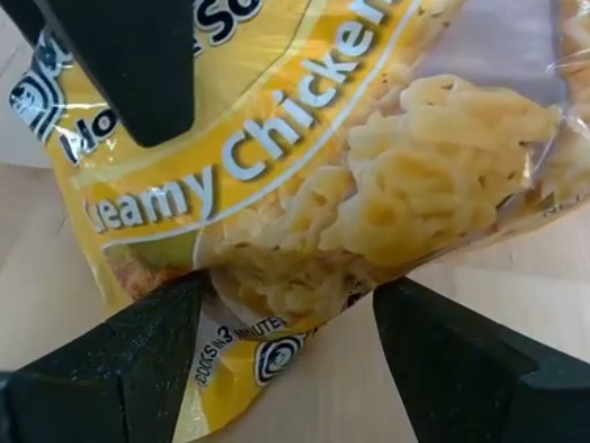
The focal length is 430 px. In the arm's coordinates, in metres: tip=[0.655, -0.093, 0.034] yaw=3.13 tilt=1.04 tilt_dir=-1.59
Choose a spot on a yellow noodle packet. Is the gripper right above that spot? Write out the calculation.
Yellow noodle packet: pixel (429, 102)
Where the gripper would land: (284, 285)
Offset right in the picture ≈ 0.020 m
Offset up in the picture ≈ 0.005 m
Picture right, in the arm's axes = (cos(yaw), sin(yaw)) = (cos(3.13), sin(3.13)) = (-1.000, 0.012)
Picture up, in the arm's axes = (-sin(yaw), cos(yaw)) = (-0.012, -1.000)
Move = offset right · picture right + offset up · picture up = 0.020 · (-1.000, 0.012) + 0.005 · (-0.012, -1.000) = (-0.020, -0.005) m
Target = tip + move = (0.655, -0.093) + (-0.020, -0.005) = (0.635, -0.098) m
Length of the move = √((-0.020)² + (-0.005)²) = 0.021 m
Lined up (within 0.02 m)? 0.021 ≥ 0.02, so no
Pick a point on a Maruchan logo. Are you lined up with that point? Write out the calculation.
Maruchan logo: pixel (277, 351)
Where the gripper would land: (284, 285)
Offset right in the picture ≈ -0.003 m
Offset up in the picture ≈ -0.016 m
Picture right, in the arm's axes = (cos(yaw), sin(yaw)) = (cos(3.13), sin(3.13)) = (-1.000, 0.012)
Picture up, in the arm's axes = (-sin(yaw), cos(yaw)) = (-0.012, -1.000)
Move = offset right · picture right + offset up · picture up = -0.003 · (-1.000, 0.012) + (-0.016) · (-0.012, -1.000) = (0.003, 0.016) m
Target = tip + move = (0.655, -0.093) + (0.003, 0.016) = (0.658, -0.077) m
Length of the move = √(0.003² + 0.016²) = 0.016 m
Lined up (within 0.02 m)? 0.016 < 0.02, so yes
